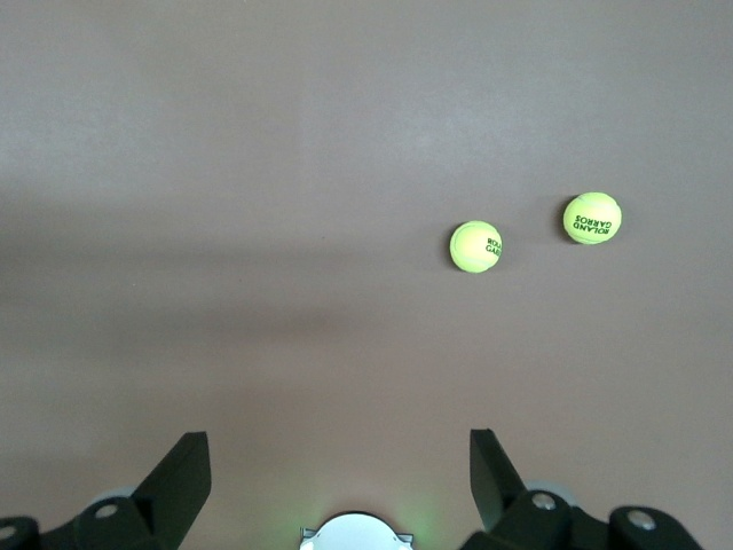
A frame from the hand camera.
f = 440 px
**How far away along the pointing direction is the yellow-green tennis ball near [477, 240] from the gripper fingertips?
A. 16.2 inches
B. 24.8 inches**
A

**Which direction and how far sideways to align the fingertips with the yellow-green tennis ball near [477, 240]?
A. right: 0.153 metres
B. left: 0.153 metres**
A

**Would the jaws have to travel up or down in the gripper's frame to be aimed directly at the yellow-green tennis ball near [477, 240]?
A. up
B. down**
A

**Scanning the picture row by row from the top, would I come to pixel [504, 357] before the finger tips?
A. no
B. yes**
B

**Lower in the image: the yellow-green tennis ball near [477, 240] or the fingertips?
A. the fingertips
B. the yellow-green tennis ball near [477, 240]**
A

